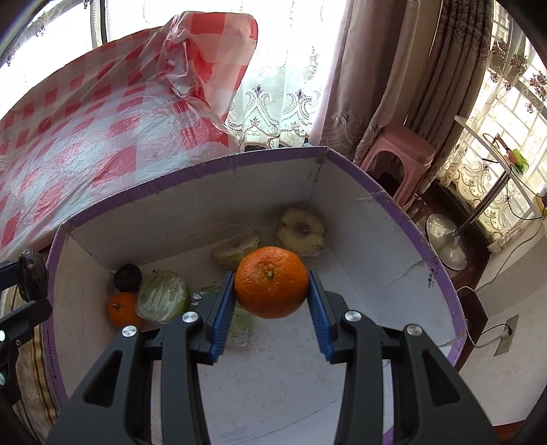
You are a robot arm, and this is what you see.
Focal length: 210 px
> Need depth of point 421,212 from the camera. [millimeters]
1225
> Not the pixel distance, the real one: how far is point 321,151 from point 421,212? [millimeters]
1425
> Estimate the camera's range to point 321,151. [millimeters]
213
> what depth is point 344,274 at
[millimeters]
250
> Report the depth difference of point 397,137 with respect to point 444,286. [millimeters]
647
> Tell me the distance from the camera to point 396,264. [millimeters]
184
> Give me the range from the camera to point 136,226. [millimeters]
185
> Could you tell me how far apart point 396,264 and point 136,226 really are? [millimeters]
267
